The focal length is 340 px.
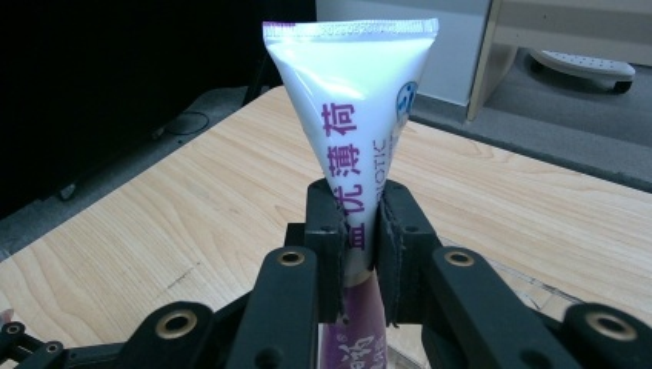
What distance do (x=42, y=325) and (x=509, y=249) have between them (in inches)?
13.80

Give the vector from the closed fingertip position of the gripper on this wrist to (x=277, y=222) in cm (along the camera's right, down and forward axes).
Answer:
(-5.0, 2.6, 17.8)

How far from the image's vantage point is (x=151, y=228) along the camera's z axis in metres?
0.301

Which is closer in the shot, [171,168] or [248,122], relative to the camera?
[171,168]

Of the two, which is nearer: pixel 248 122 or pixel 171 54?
pixel 248 122

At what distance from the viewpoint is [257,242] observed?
0.907 feet

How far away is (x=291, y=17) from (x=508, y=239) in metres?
1.280

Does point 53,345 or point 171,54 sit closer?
point 53,345

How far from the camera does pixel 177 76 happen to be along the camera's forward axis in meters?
1.447

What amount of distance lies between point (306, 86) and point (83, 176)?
61.29 inches

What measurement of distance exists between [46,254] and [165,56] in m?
1.286

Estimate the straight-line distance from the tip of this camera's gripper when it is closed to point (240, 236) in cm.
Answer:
19.2

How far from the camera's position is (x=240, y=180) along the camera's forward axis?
33.6 cm

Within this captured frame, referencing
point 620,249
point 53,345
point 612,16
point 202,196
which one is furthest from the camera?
point 612,16

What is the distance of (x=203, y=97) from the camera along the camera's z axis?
5.839 ft

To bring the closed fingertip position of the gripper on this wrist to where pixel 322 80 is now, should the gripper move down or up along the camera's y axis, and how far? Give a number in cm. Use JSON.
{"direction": "up", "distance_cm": 3.1}

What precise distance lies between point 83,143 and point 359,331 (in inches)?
58.77

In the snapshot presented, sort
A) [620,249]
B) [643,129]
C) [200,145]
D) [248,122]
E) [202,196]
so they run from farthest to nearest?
1. [643,129]
2. [248,122]
3. [200,145]
4. [202,196]
5. [620,249]

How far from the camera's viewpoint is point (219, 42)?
1.533 meters

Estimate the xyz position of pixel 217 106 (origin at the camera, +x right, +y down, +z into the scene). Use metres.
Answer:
(-0.550, -0.395, 1.703)

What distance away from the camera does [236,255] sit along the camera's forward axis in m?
0.269

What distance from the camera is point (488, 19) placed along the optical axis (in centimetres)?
111.6

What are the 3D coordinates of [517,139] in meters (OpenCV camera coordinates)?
(0.734, -0.173, 1.272)

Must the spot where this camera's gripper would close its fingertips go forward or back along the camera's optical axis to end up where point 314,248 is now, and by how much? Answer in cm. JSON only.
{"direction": "back", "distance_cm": 3.6}

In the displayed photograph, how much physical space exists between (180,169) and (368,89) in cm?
32.5

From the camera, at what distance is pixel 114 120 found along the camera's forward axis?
1.312 meters

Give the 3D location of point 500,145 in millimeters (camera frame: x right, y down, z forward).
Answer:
(663, -148, 1261)
